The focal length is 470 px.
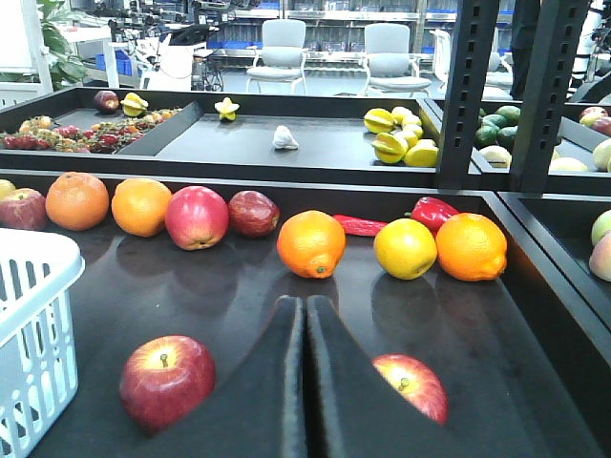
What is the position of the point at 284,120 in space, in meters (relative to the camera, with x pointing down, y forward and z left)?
(-0.290, 1.474, 0.074)

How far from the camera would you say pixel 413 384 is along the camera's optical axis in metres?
0.381

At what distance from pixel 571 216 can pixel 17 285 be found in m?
0.757

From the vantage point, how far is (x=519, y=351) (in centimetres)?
52.2

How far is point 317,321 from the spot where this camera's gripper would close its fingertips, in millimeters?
20

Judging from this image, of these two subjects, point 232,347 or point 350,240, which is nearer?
point 232,347

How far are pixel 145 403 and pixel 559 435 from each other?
354mm

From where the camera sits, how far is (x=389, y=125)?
51.86 inches

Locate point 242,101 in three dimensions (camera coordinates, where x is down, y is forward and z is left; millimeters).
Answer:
(-360, 1517, 210)

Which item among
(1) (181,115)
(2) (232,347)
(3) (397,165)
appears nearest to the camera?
(2) (232,347)

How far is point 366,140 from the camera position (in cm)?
129.2

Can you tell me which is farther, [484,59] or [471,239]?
[484,59]

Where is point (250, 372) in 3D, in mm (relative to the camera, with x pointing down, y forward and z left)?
(27, 81, 10)

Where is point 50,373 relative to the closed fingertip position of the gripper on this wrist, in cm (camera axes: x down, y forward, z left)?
(10.1, 26.9, 21.0)

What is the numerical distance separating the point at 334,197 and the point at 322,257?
19.4 cm

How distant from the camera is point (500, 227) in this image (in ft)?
2.202

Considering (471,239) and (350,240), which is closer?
(471,239)

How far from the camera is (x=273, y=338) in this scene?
94 mm

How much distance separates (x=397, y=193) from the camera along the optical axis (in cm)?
77.2

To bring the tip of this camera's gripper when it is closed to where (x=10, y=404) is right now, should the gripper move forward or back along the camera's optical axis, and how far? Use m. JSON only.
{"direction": "forward", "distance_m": 0.228}

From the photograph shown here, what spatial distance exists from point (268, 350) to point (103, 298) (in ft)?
1.876

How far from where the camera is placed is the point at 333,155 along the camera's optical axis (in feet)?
3.837

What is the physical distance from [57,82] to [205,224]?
192.4 centimetres

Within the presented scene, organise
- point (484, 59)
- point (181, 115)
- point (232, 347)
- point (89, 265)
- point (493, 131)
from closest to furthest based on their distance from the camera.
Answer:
point (232, 347) < point (89, 265) < point (484, 59) < point (493, 131) < point (181, 115)

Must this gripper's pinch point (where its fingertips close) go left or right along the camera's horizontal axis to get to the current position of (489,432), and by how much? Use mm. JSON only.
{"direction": "right", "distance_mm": 159}

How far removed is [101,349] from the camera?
0.504 metres

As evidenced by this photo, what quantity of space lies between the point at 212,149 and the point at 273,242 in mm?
527
